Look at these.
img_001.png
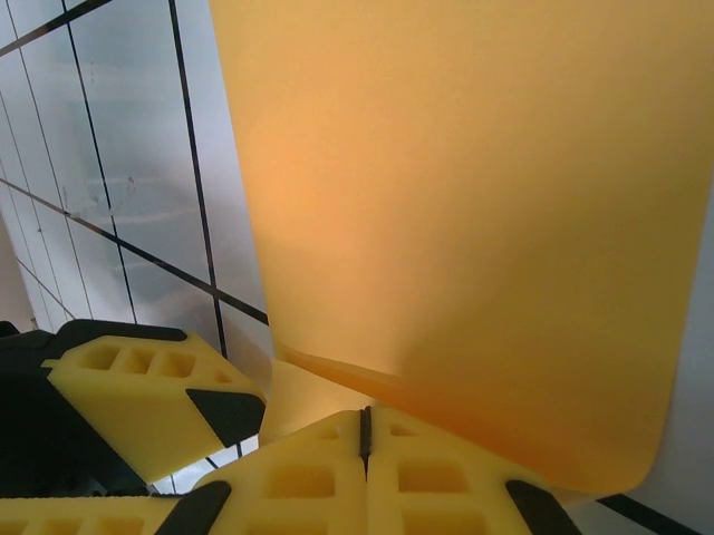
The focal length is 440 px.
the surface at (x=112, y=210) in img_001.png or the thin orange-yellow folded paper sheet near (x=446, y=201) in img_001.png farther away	the surface at (x=112, y=210) in img_001.png
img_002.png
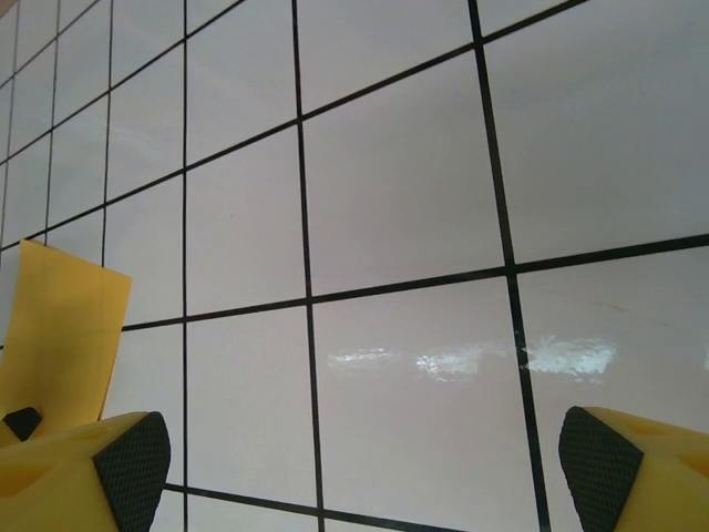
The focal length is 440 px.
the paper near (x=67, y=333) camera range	353mm
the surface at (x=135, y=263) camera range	310mm
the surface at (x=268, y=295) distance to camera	237mm
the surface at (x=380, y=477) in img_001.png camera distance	64mm
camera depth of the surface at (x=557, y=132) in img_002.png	166mm
